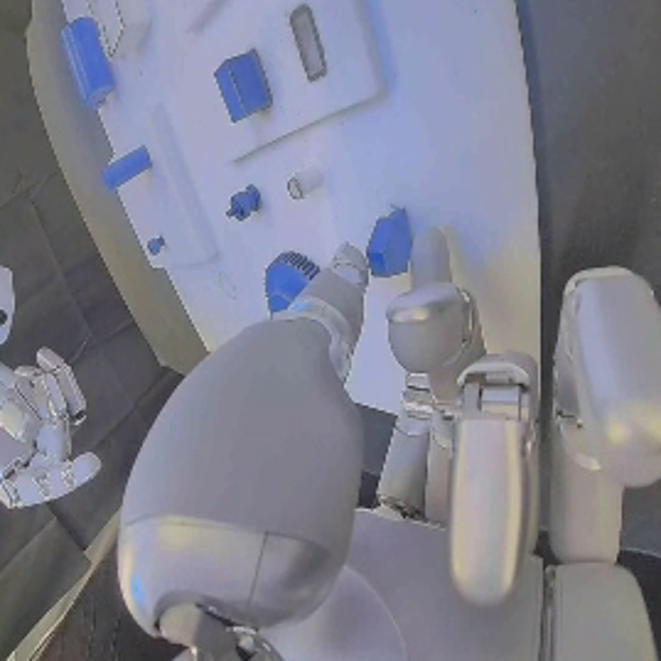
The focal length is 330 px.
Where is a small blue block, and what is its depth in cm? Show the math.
Position in the image: (239, 77)
Edges: (233, 57), (253, 112)
Span in the image = sqrt((253 - 233)**2 + (112 - 57)**2) = 59 px
Actual span ~ 2.3 cm
Depth = focal length * actual span / span in the image = 330 * 2.3 / 59 = 12.9 cm
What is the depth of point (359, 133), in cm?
13.3
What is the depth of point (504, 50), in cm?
8.7
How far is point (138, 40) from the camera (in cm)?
16.8
